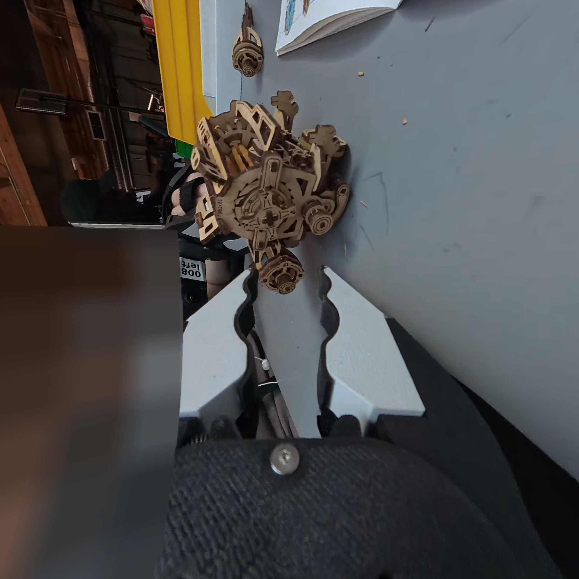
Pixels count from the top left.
the yellow bin near (178, 69) camera range:
43.4 cm.
d(the open booklet near (328, 25), the grey worktop near (454, 219)):
13.7 cm.
the pod near (282, 277) depth:
16.4 cm.
the open booklet near (328, 25) distance to camera:
13.7 cm.
camera range to the wooden model near (266, 194):
11.3 cm.
distance to the surface at (57, 27) minus distance to the surface at (473, 3):
429.4 cm.
the grey worktop near (454, 219) camera distance:
9.1 cm.
